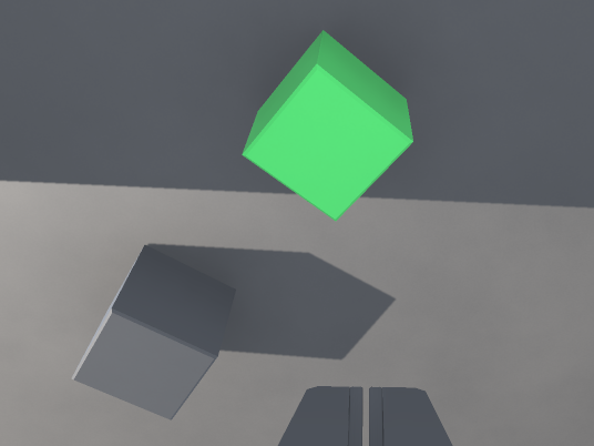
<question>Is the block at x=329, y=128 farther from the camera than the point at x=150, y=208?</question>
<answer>No</answer>
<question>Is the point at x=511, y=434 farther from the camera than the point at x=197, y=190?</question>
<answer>Yes</answer>
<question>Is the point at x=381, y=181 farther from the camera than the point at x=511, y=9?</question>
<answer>Yes</answer>
